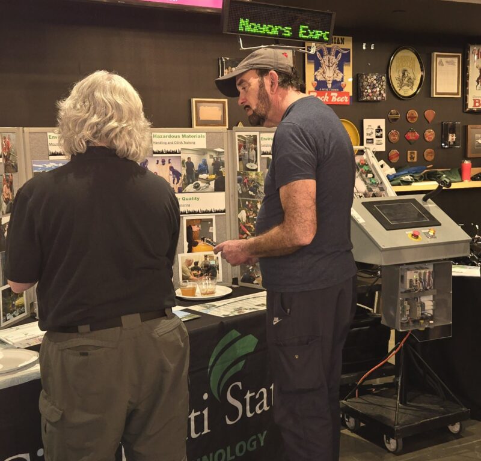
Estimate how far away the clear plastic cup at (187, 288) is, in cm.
261.3
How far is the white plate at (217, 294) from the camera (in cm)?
263.1
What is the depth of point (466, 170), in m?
5.730
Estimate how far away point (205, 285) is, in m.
2.607
